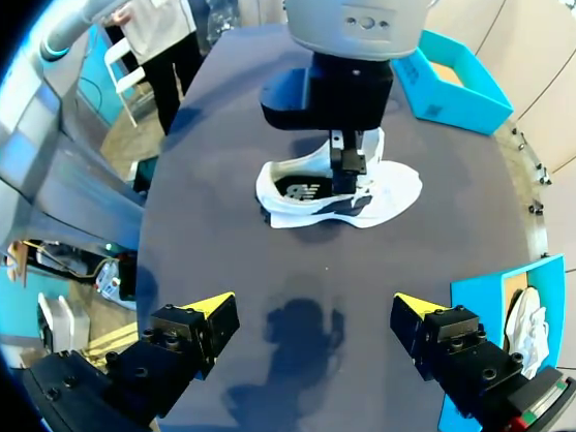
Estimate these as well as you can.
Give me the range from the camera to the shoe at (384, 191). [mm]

Estimated at 325mm.

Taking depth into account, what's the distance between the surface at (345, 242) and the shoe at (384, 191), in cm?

The distance is about 11.0cm.

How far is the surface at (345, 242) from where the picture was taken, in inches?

I'd estimate 14.5in.

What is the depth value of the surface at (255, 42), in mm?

Its depth is about 611mm.

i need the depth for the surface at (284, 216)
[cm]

Roughly 35.8cm from the viewpoint.

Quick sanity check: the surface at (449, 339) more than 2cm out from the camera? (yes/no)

yes

